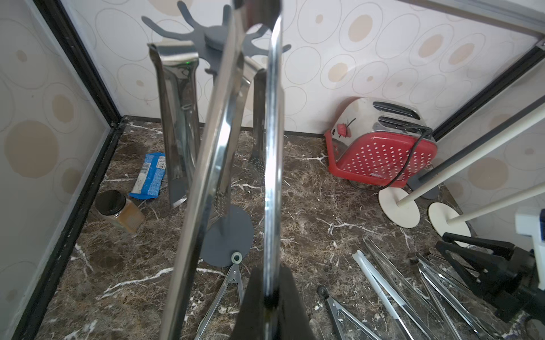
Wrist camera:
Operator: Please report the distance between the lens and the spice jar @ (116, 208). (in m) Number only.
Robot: 0.345
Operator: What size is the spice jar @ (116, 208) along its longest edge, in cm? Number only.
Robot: 9.9
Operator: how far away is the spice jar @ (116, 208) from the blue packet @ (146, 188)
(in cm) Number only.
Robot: 12.1
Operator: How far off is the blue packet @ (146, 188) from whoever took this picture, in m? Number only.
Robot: 0.462
